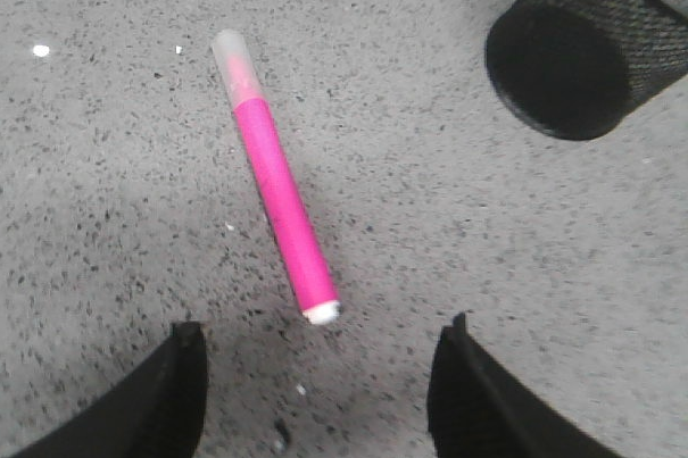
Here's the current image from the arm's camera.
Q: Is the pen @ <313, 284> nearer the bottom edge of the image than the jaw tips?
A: no
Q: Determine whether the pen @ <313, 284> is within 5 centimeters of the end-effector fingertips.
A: no
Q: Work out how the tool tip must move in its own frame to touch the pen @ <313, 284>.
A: 0.3 centimeters left, then 3.5 centimeters down, then 9.8 centimeters forward
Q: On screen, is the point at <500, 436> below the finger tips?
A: yes
